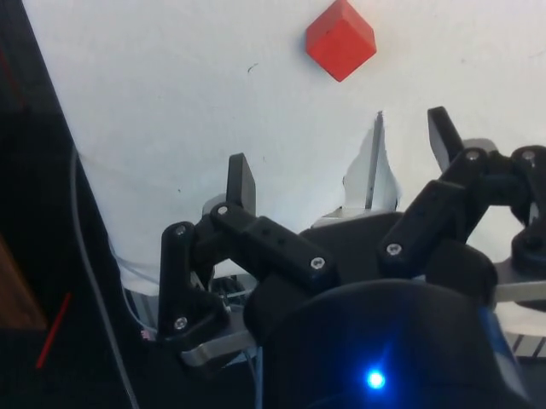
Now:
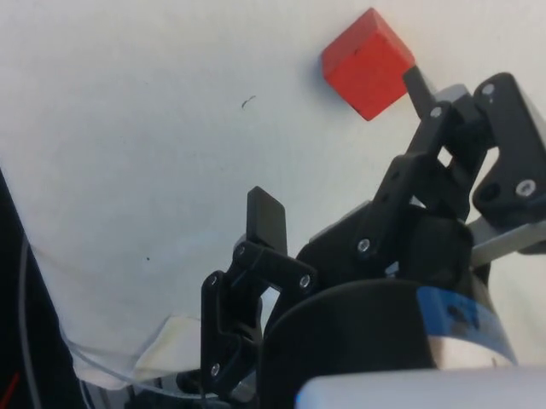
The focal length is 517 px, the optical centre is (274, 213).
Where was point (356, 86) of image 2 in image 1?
[329, 57]
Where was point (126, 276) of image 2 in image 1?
[162, 204]
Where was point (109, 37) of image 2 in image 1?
[148, 22]
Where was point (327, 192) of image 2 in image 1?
[314, 135]
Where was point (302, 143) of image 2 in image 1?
[294, 98]
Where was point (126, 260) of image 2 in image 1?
[162, 191]
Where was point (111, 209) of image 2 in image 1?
[150, 151]
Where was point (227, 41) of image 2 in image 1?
[235, 22]
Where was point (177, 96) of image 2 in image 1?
[198, 64]
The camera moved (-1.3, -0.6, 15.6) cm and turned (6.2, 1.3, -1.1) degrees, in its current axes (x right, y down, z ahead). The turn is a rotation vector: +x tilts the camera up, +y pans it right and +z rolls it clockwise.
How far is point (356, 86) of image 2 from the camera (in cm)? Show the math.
Match in image 1: (329, 57)
Lens distortion: small
With the camera's turn undone = (329, 57) rotated by (-6.2, -1.3, 1.1) degrees = (318, 118)
Parallax in x = 318 - 356 = -38 px
Pixels from centre = 318 - 274 = 44 px
Depth = (focal length * move right - pixels from centre * move ahead) / parallax = (517 * (-1.3) - 44 * 15.6) / (-38) = (-672.1 - 686.4) / (-38) = -1358.5 / (-38) = 35.8 cm
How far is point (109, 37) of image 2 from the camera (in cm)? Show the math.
Match in image 1: (148, 22)
Lens distortion: small
With the camera's turn undone = (148, 22) rotated by (-6.2, -1.3, 1.1) degrees = (143, 80)
Parallax in y = 80 - 37 = 43 px
Pixels from centre = 80 - 213 = -133 px
Depth = (focal length * move down - pixels from centre * move ahead) / parallax = (517 * (-0.6) - (-133) * 15.6) / 43 = (-310.2 - (-2074.8)) / 43 = 1764.6 / 43 = 41.0 cm
